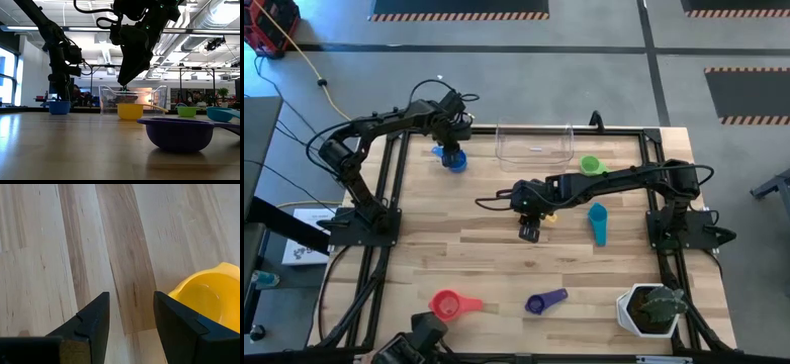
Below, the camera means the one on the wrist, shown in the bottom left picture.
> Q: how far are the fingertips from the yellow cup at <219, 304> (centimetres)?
It's 12.3 cm.
